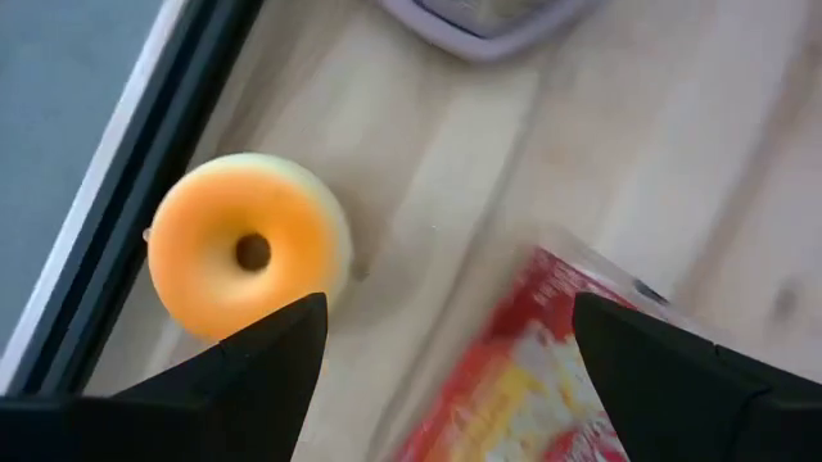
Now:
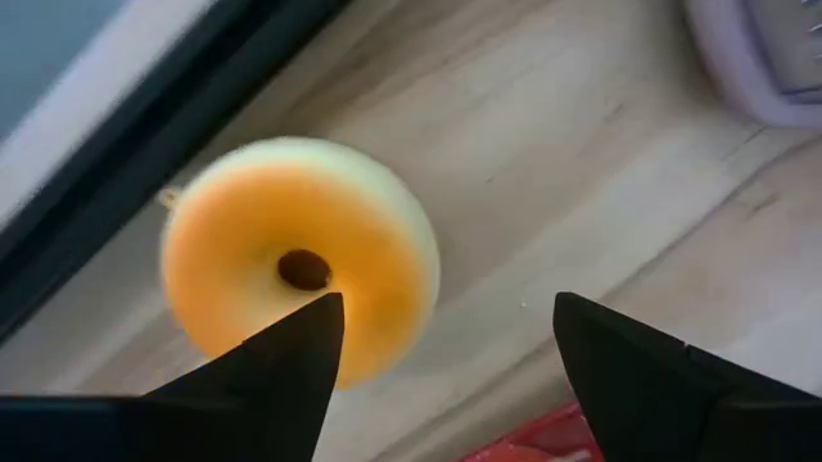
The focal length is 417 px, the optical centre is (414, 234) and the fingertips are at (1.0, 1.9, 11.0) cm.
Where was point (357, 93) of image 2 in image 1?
[257, 120]
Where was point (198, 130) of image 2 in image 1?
[159, 179]
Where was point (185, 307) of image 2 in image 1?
[174, 305]
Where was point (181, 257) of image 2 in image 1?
[163, 264]
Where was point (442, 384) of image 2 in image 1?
[403, 329]
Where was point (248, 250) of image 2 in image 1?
[209, 245]
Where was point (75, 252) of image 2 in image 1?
[99, 297]
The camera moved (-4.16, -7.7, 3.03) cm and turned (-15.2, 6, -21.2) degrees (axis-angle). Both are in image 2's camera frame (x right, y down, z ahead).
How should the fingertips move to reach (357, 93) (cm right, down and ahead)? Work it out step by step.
In image 1: (257, 120)
Lens distortion: small
Corrected for the turn = (257, 120) rotated by (15.2, -6, 21.2) degrees = (265, -89)
Disparity in y = -89 - 93 = -182 px
Pixels from centre = -89 - 234 = -323 px
Depth = (focal length * move down - pixels from centre * move ahead) / disparity = (417 * (-7.7) - (-323) * 3.03) / (-182) = (-3210.9 - (-978.69)) / (-182) = -2232.21 / (-182) = 12.3 cm
Right of the camera = (x - centre x) * depth / focal length = (357 - 414) * 12.3 / 417 = -1.7 cm
Down from the camera = (y - centre y) * depth / focal length = (93 - 234) * 12.3 / 417 = -4.2 cm
Offset = (right, down, depth) - fingertips = (-1.7, -4.2, 12.3) - (1.0, 1.9, 11.0) = (-2.7, -6.1, 1.3) cm
Would the fingertips close on that exact spot? no
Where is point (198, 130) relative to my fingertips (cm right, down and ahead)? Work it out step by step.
In image 1: (159, 179)
Lens distortion: small
Corrected for the turn = (159, 179) rotated by (15.2, -6, 21.2) degrees = (130, -66)
Disparity in y = -66 - 130 = -196 px
Pixels from centre = -66 - 234 = -300 px
Depth = (focal length * move down - pixels from centre * move ahead) / disparity = (417 * (-7.7) - (-300) * 3.03) / (-196) = (-3210.9 - (-909)) / (-196) = -2301.9 / (-196) = 11.7 cm
Right of the camera = (x - centre x) * depth / focal length = (198 - 414) * 11.7 / 417 = -6.1 cm
Down from the camera = (y - centre y) * depth / focal length = (130 - 234) * 11.7 / 417 = -2.9 cm
Offset = (right, down, depth) - fingertips = (-6.1, -2.9, 11.7) - (1.0, 1.9, 11.0) = (-7.1, -4.8, 0.7) cm
Would the fingertips close on that exact spot? no
